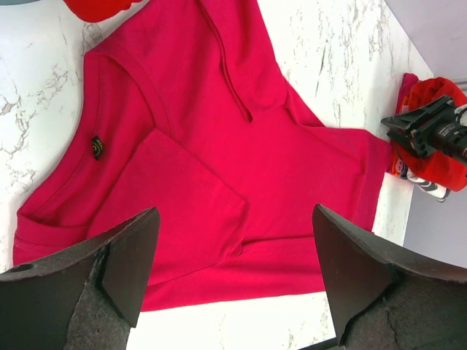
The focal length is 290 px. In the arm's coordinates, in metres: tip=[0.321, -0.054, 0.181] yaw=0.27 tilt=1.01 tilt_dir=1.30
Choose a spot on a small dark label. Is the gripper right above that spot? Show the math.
Small dark label: pixel (98, 147)
Going straight down, the gripper lands at: (127, 186)
Error right in the picture ~ -0.028 m
Error up in the picture ~ 0.037 m
Picture right, in the arm's axes = (cos(yaw), sin(yaw)) = (cos(0.27), sin(0.27)) = (0.964, 0.267)
Picture up, in the arm's axes = (-sin(yaw), cos(yaw)) = (-0.267, 0.964)
Move = error right * picture right + error up * picture up = -0.028 * (0.964, 0.267) + 0.037 * (-0.267, 0.964) = (-0.037, 0.028) m
Goal = tip + move = (0.321, -0.054) + (-0.037, 0.028) = (0.284, -0.026) m
Distance to move = sqrt((-0.037)**2 + 0.028**2) = 0.046 m
Lined up (within 0.02 m)? 0.046 >= 0.02, so no
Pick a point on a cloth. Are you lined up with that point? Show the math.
Cloth: pixel (209, 140)
Going straight down, the gripper lands at: (127, 186)
Error right in the picture ~ 0.097 m
Error up in the picture ~ 0.047 m
Picture right, in the arm's axes = (cos(yaw), sin(yaw)) = (cos(0.27), sin(0.27)) = (0.964, 0.267)
Picture up, in the arm's axes = (-sin(yaw), cos(yaw)) = (-0.267, 0.964)
Move = error right * picture right + error up * picture up = 0.097 * (0.964, 0.267) + 0.047 * (-0.267, 0.964) = (0.081, 0.071) m
Goal = tip + move = (0.321, -0.054) + (0.081, 0.071) = (0.402, 0.017) m
Distance to move = sqrt(0.081**2 + 0.071**2) = 0.108 m
Lined up (within 0.02 m)? 0.108 >= 0.02, so no
